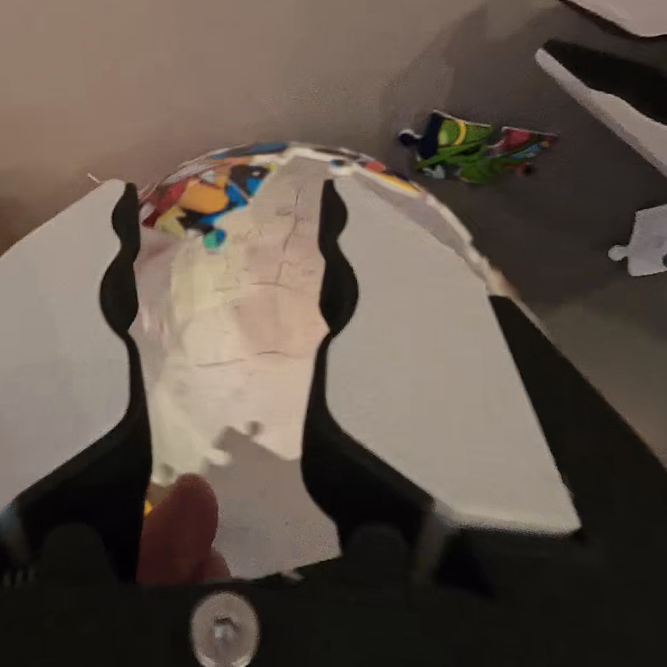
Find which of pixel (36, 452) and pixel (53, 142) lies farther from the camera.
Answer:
pixel (53, 142)
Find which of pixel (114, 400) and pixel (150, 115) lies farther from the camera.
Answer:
pixel (150, 115)
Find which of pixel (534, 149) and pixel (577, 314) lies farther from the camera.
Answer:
pixel (577, 314)
